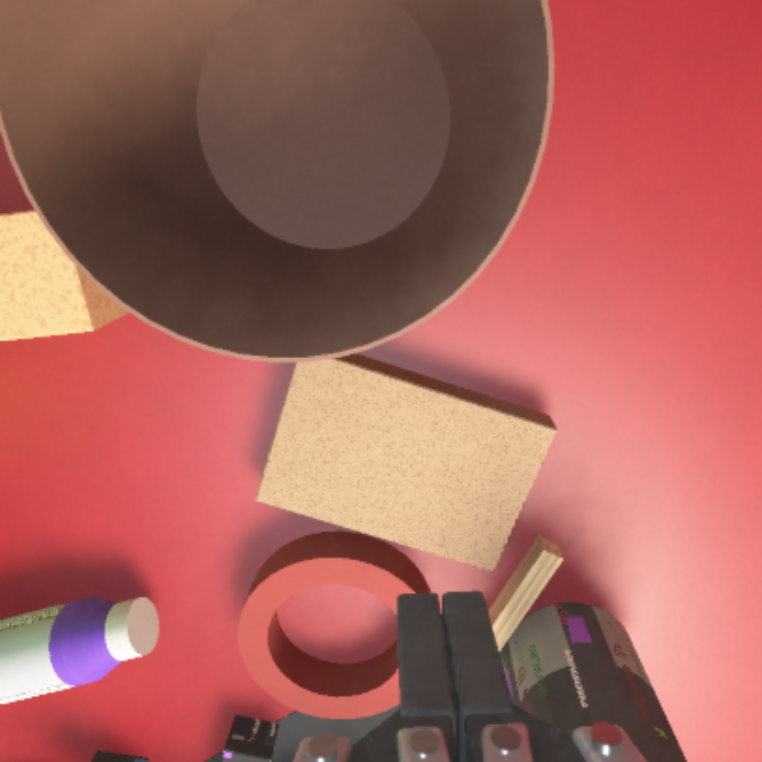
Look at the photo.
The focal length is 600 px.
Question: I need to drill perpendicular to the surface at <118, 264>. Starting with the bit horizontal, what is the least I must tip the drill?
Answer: 2 degrees

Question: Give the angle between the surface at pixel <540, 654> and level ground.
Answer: 90 degrees

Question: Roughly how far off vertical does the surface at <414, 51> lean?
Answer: 90 degrees

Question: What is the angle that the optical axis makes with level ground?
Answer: 70 degrees

